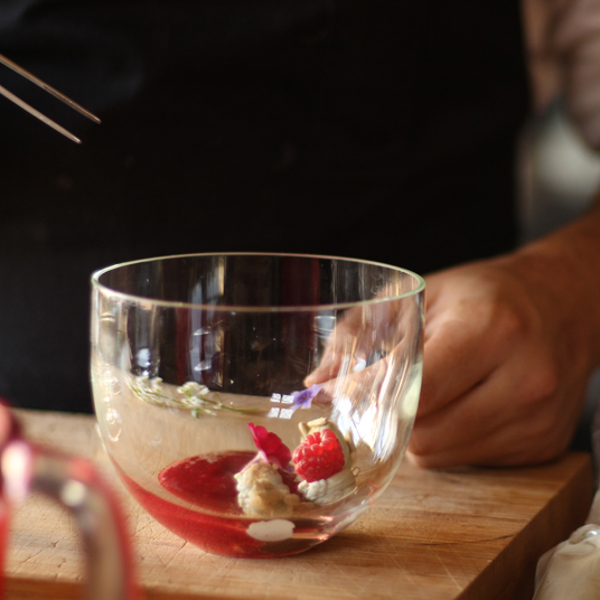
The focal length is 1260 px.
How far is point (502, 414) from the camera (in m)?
0.569
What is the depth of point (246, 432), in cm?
47.8
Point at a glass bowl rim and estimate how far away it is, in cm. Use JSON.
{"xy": [254, 308], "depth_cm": 42.8}
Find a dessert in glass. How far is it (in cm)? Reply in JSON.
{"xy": [255, 391], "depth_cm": 46.6}
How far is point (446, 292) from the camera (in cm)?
59.1
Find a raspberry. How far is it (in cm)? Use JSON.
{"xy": [319, 456], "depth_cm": 46.0}
